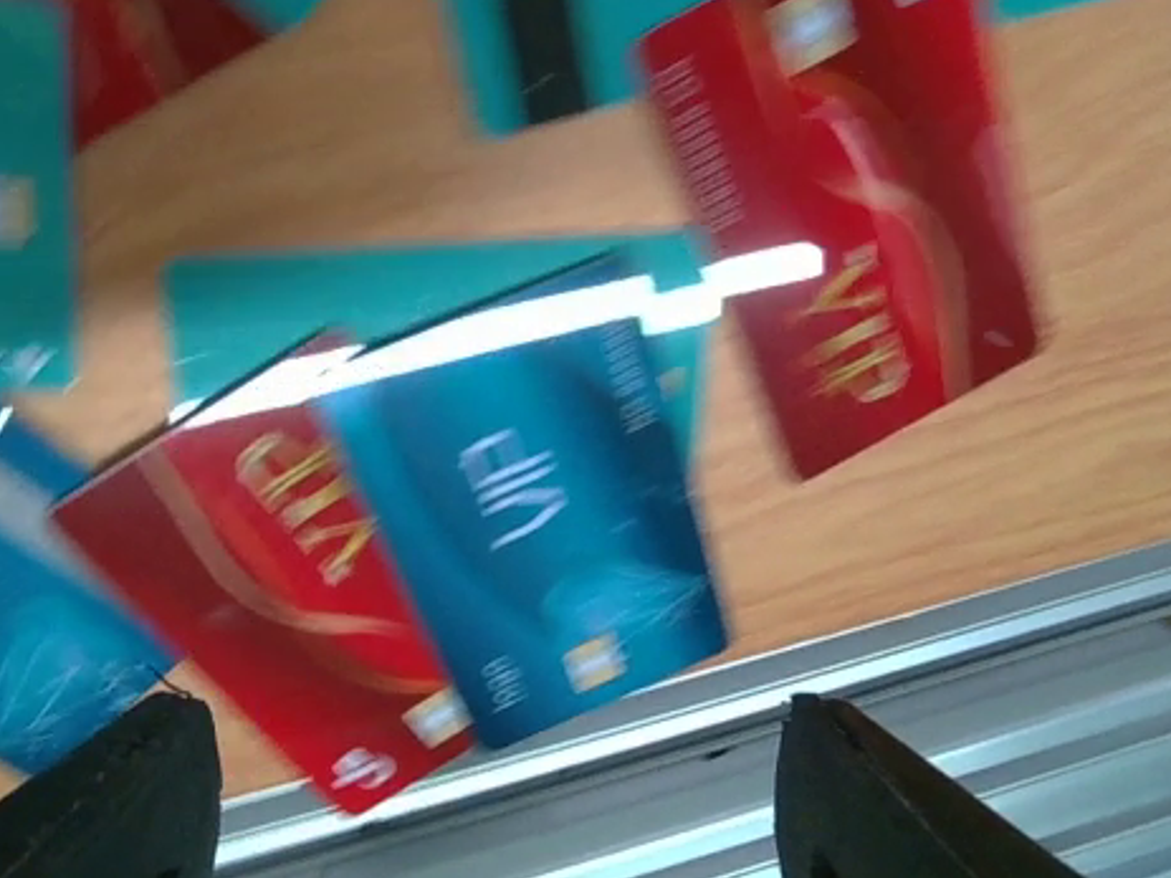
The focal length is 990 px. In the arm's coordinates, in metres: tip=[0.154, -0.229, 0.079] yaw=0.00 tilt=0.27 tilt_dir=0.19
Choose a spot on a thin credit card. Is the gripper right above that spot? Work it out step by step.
Thin credit card: pixel (236, 535)
Going straight down, the gripper lands at: (386, 445)
Gap right in the image: about -0.024 m
Gap up in the image: about -0.013 m
Image right, in the arm's axes = (cos(yaw), sin(yaw)) = (cos(0.00), sin(0.00)) = (1.000, 0.000)
Image up, in the arm's axes = (-sin(yaw), cos(yaw)) = (0.000, 1.000)
Move = gap right * image right + gap up * image up = -0.024 * (1.000, 0.000) + (-0.013) * (0.000, 1.000) = (-0.024, -0.013) m
Goal = tip + move = (0.154, -0.229) + (-0.024, -0.013) = (0.130, -0.242) m
Length of the move = sqrt((-0.024)^2 + (-0.013)^2) = 0.027 m
Lined up (within 0.02 m)? 0.027 >= 0.02, so no
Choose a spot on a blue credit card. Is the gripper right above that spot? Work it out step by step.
Blue credit card: pixel (517, 469)
Going straight down, the gripper lands at: (386, 445)
Gap right in the image: about 0.022 m
Gap up in the image: about -0.006 m
Image right, in the arm's axes = (cos(yaw), sin(yaw)) = (cos(0.00), sin(0.00)) = (1.000, 0.000)
Image up, in the arm's axes = (-sin(yaw), cos(yaw)) = (0.000, 1.000)
Move = gap right * image right + gap up * image up = 0.022 * (1.000, 0.000) + (-0.006) * (0.000, 1.000) = (0.022, -0.006) m
Goal = tip + move = (0.154, -0.229) + (0.022, -0.006) = (0.176, -0.235) m
Length of the move = sqrt(0.022^2 + (-0.006)^2) = 0.023 m
Lined up (within 0.02 m)? 0.023 >= 0.02, so no
